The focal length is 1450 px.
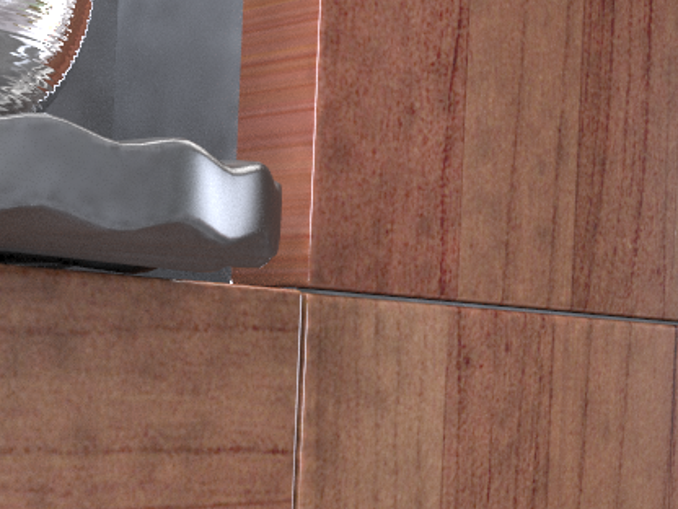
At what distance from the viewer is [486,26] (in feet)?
1.89

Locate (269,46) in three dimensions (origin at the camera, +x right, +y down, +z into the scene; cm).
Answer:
(-3, -7, 53)

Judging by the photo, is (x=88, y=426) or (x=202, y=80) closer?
(x=88, y=426)

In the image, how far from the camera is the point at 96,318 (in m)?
0.44

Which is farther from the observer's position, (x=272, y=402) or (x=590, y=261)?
(x=590, y=261)

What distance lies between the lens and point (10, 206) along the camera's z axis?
0.29 meters

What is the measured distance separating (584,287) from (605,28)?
0.11 meters

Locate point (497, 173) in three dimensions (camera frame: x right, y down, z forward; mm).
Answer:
(63, -32, 580)

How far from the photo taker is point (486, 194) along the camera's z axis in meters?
0.57

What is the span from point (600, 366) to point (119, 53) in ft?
0.80

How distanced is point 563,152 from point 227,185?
0.30m

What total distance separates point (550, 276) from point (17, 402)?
27 centimetres

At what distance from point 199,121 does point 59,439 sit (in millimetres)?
167

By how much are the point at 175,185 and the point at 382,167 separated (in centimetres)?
22

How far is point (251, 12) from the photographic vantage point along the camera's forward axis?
533mm

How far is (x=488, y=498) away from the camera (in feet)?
1.88

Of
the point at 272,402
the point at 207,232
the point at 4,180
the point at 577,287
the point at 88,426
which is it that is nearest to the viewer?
the point at 4,180

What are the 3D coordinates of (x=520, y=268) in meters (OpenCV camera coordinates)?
(0.07, 0.01, 0.59)

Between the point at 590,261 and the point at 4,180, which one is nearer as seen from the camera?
the point at 4,180

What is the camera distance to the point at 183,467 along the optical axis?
1.50 ft

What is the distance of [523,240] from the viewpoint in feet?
1.94

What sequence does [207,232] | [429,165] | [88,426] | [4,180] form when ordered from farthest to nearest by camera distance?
[429,165], [88,426], [207,232], [4,180]

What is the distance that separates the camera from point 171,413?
455 mm
